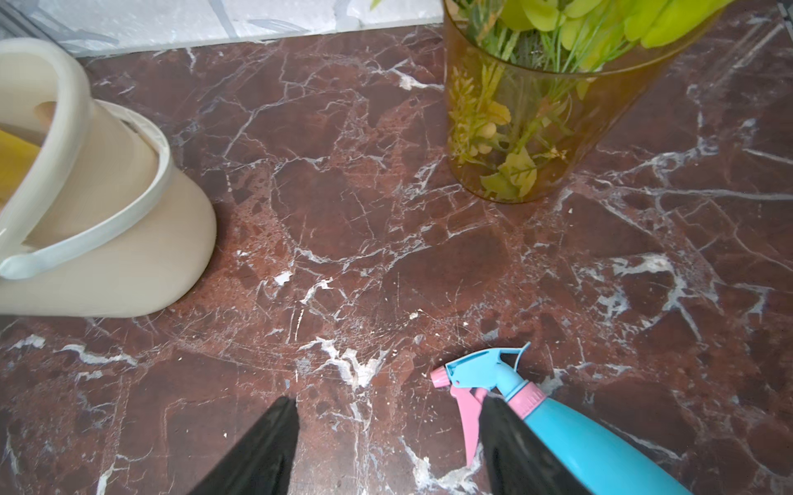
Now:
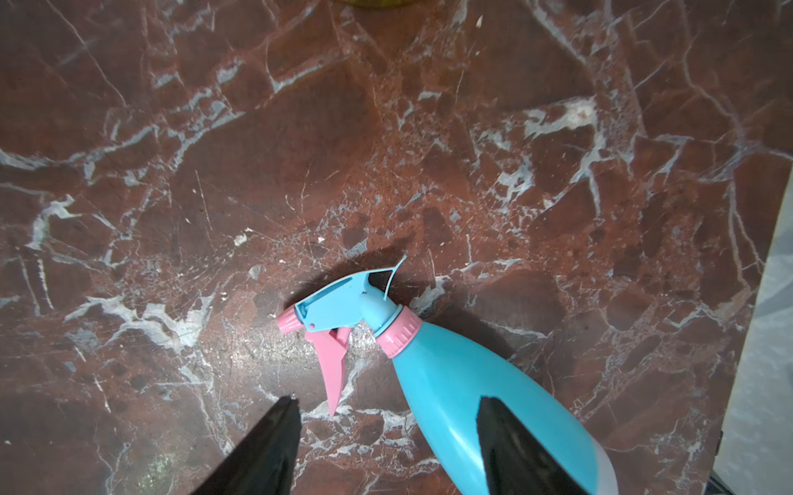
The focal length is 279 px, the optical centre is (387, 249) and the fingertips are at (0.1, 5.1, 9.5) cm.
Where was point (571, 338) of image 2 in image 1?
[712, 468]
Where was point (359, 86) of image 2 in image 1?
[497, 237]
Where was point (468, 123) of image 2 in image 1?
[569, 262]
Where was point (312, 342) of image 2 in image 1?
[455, 396]
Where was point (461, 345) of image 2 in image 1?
[584, 424]
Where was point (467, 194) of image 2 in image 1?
[574, 307]
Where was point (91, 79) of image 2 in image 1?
[362, 227]
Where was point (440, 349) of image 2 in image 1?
[564, 422]
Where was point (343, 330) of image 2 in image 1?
[480, 390]
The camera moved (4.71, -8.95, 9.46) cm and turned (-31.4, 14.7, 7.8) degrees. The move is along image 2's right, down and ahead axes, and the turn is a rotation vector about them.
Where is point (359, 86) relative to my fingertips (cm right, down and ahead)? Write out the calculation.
In image 1: (497, 237)
Lens distortion: small
With the camera's turn undone = (497, 237) rotated by (31.4, -14.7, -7.8) degrees = (418, 56)
Parallax in x = 418 - 359 = 59 px
Pixels from centre = 418 - 387 = 31 px
Depth = (focal length * move right - pixels from centre * move ahead) / parallax = (279 * 4.71 - 31 * 9.46) / 59 = (1314.09 - 293.26) / 59 = 1020.83 / 59 = 17.3 cm
Right of the camera ≈ -1.7 cm
Down from the camera ≈ -9.5 cm
Offset = (right, down, depth) - fingertips = (-1.7, -9.5, 17.3) - (0.1, 5.1, 9.5) = (-1.8, -14.6, 7.8) cm
Between the fingers? no
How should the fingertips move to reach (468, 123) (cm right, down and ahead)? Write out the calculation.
In image 1: (569, 262)
Lens distortion: small, but non-square pixels can throw off triangulation
Estimated depth ≈ 18.2 cm
Right of the camera ≈ 5.3 cm
Down from the camera ≈ -7.7 cm
Offset = (right, down, depth) - fingertips = (5.3, -7.7, 18.2) - (0.1, 5.1, 9.5) = (5.2, -12.8, 8.7) cm
Between the fingers? no
